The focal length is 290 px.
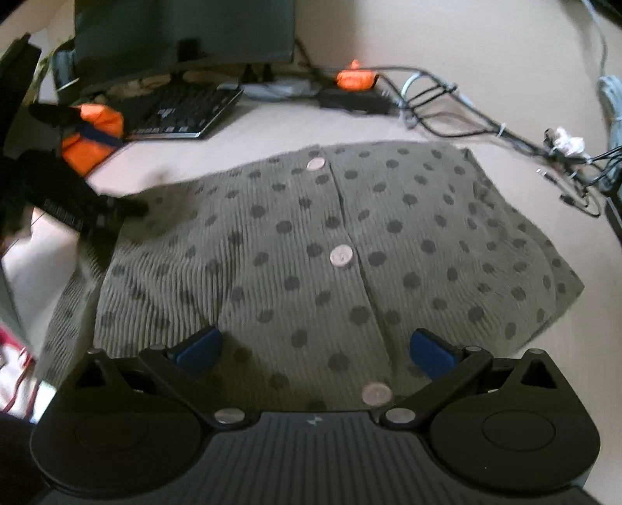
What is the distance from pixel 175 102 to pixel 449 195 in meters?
0.439

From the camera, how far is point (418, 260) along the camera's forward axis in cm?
14.9

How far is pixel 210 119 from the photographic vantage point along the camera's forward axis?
0.352 metres

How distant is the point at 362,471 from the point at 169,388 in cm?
5.3

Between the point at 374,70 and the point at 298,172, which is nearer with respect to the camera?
the point at 298,172

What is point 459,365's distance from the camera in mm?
78

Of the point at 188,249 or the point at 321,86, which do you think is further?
the point at 321,86

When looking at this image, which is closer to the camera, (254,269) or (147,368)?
(147,368)

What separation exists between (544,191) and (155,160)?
0.511m

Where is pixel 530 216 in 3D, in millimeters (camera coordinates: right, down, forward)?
(225, -51, 242)

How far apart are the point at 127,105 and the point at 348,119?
424mm

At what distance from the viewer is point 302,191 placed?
189mm

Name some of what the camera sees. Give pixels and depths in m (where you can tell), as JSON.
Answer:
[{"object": "monitor", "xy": [182, 35], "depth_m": 0.341}, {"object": "grey-green ribbed cardigan", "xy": [311, 248], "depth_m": 0.164}, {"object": "tangled black cables", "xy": [466, 116]}, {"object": "pale table", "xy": [505, 169], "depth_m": 0.301}, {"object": "black keyboard", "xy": [179, 113], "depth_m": 0.365}]

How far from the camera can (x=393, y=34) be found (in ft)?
1.090

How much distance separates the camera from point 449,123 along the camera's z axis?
38.0 centimetres

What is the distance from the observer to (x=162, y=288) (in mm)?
147

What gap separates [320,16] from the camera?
1.160 ft

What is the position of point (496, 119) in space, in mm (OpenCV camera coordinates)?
(280, -227, 345)
